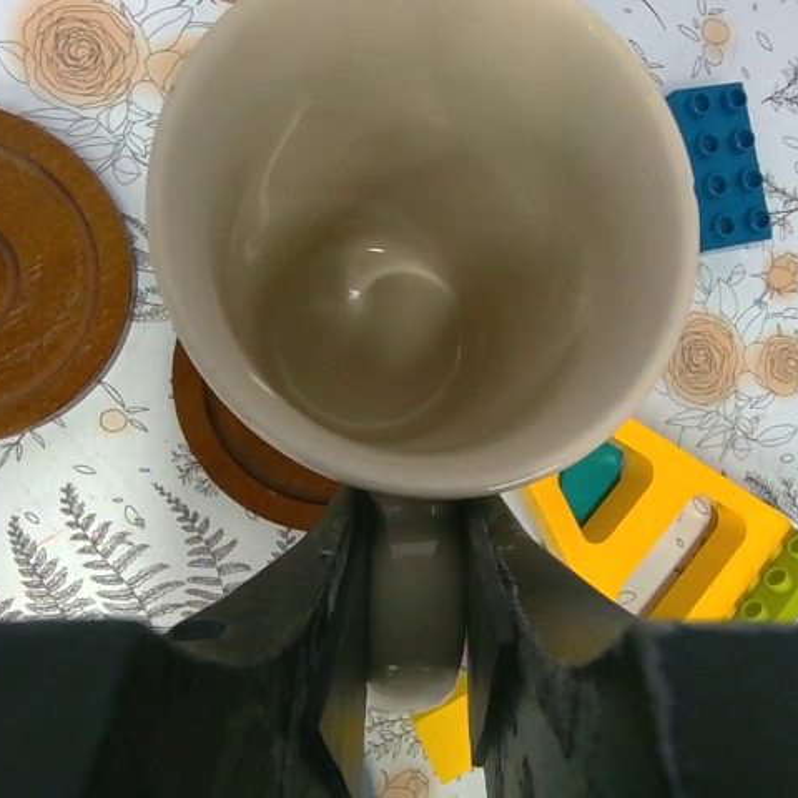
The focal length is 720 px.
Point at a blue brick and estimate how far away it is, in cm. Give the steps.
Position in the image: (712, 107)
Edge pixels: (705, 87), (735, 245)
Size in pixels = sqrt((735 - 705)^2 + (245 - 87)^2) = 161 px
Physical size: about 6.2 cm
Distance = focal length * physical size / size in pixels = 720 * 6.2 / 161 = 27.7 cm
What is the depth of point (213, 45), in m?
0.103
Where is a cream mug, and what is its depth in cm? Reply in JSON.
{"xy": [423, 216], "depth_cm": 15.4}
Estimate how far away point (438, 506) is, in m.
0.128
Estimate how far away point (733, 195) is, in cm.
28.4
